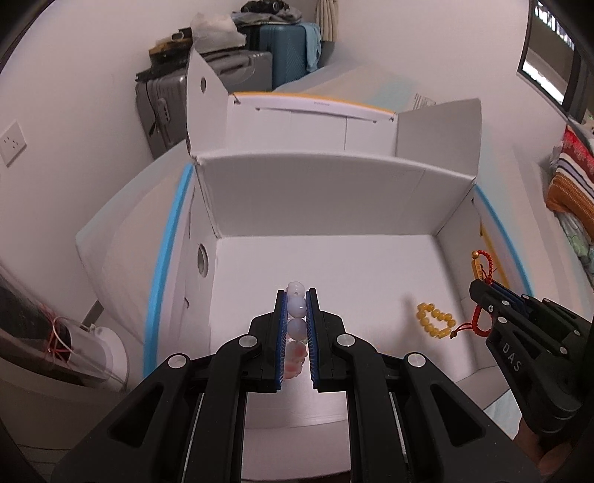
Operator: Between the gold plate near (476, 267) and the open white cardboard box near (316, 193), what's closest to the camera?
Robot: gold plate
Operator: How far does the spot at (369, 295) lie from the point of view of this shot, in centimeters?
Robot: 25.1
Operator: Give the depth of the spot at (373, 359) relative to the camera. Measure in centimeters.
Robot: 6.4
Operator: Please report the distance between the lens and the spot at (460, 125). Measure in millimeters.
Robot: 233
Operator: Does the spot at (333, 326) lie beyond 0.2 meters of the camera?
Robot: Nope
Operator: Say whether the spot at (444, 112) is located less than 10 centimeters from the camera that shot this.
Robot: Nope
